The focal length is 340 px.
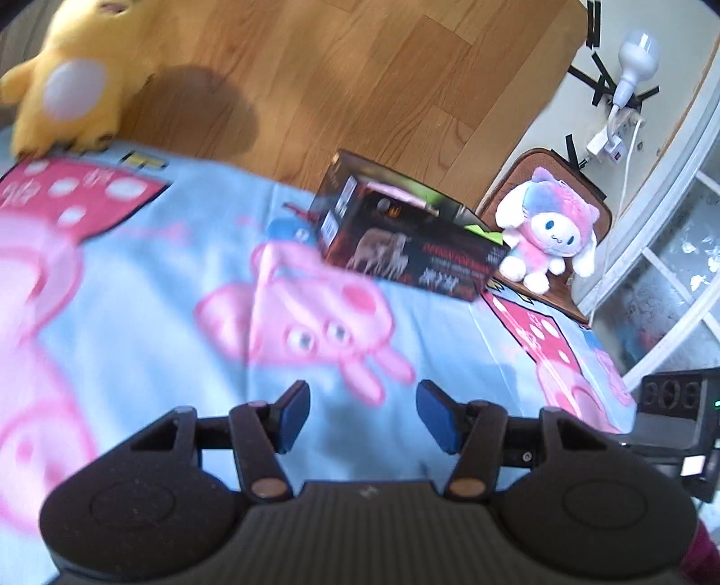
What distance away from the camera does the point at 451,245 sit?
12.56 inches

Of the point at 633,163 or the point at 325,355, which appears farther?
the point at 633,163

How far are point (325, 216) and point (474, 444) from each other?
28.1 cm

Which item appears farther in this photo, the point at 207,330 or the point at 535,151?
the point at 535,151

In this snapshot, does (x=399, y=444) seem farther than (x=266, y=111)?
No

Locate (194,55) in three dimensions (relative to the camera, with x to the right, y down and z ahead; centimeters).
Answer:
(-23.0, -33.6, 30.2)

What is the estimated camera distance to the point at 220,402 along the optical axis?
15.3 cm

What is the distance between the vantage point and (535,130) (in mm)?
466

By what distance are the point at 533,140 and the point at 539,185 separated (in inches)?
3.94

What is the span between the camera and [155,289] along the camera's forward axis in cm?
17.9

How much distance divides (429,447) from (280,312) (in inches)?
5.26

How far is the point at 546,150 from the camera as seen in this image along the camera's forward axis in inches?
19.22

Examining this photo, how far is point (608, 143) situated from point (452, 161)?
309 millimetres

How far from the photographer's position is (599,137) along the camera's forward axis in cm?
45.3

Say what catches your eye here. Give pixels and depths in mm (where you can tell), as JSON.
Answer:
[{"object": "dark printed cardboard box", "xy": [406, 243], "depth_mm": 302}, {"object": "yellow plush toy", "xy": [68, 85]}, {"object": "light blue cartoon-print bedsheet", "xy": [135, 279], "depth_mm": 174}]

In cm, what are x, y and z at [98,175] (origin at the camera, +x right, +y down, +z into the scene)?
(-25.7, -12.8, 22.2)

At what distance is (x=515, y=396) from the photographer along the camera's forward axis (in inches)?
11.26

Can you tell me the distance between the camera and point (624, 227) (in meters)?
0.62
